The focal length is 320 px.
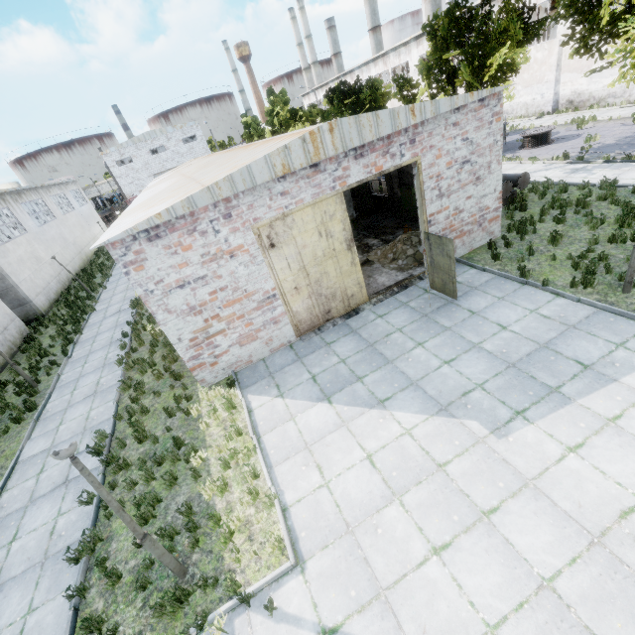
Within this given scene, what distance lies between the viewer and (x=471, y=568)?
468 centimetres

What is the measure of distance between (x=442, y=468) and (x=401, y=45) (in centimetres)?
4947

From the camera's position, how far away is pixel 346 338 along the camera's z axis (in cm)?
1009

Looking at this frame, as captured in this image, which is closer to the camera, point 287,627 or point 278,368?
point 287,627

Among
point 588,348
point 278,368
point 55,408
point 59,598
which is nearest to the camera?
point 59,598

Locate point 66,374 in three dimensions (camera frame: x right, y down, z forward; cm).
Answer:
(-1086, 247, 1376)

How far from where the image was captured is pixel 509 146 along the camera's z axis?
23516mm

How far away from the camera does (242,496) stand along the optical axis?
6680mm

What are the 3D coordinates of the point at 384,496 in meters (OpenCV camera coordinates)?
(1.24, 3.31, 5.86)

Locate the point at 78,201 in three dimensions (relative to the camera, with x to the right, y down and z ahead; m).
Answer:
(-34.27, -16.60, 45.59)

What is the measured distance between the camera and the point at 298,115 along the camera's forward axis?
31953mm

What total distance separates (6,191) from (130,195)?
1632 inches

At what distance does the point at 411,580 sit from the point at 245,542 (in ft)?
9.79

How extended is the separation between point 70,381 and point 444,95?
2218cm

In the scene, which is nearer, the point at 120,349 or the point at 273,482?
the point at 273,482

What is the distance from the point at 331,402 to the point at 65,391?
11.3 m

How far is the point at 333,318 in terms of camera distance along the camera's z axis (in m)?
11.0

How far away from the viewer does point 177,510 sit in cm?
647

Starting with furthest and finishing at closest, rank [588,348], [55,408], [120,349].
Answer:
[120,349], [55,408], [588,348]

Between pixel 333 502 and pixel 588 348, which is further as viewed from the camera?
pixel 588 348

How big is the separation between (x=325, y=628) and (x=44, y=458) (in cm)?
971

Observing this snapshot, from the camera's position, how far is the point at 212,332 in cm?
948

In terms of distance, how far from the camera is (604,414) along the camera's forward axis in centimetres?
593
